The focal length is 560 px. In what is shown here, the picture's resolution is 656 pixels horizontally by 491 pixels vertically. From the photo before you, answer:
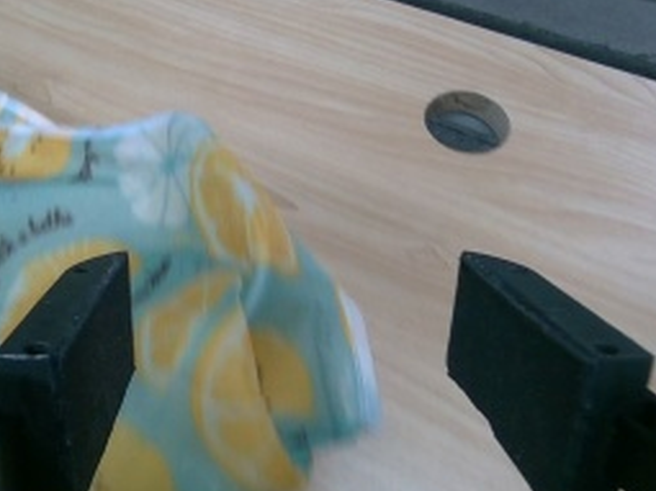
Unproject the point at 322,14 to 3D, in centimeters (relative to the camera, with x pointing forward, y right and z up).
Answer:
(38.6, -0.5, 15.8)

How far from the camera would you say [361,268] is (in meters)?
0.288

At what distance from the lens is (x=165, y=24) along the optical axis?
0.370 meters

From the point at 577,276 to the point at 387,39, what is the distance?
0.190 metres

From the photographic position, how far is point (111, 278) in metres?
0.086

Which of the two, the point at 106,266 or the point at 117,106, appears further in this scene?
the point at 117,106

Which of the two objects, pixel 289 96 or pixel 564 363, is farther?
pixel 289 96

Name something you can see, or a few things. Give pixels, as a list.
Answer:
- rounded hem (268,371)

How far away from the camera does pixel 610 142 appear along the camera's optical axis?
13.67 inches

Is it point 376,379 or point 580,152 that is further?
point 580,152

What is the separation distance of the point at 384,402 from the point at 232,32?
0.259 metres

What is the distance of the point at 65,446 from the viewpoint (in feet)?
0.217

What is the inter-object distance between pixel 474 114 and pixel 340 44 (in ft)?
0.319

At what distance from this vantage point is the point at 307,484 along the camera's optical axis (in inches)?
9.14

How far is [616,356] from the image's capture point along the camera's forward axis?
0.073 m

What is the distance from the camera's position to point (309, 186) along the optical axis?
311mm

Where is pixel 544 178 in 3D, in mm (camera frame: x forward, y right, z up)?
(329, 117, 37)

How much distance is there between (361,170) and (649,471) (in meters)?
0.258
